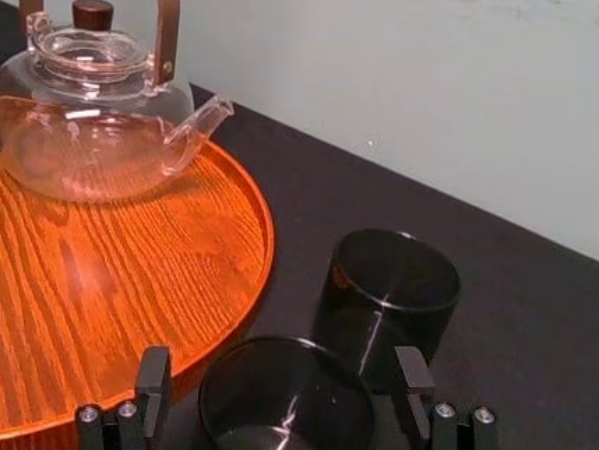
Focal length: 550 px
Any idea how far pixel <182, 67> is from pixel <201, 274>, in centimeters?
34.7 centimeters
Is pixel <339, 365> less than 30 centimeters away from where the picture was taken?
yes
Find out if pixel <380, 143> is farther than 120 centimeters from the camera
no
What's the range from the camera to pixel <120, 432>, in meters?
0.146 meters
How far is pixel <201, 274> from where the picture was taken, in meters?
0.328 meters
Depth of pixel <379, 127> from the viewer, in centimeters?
50.3 centimeters
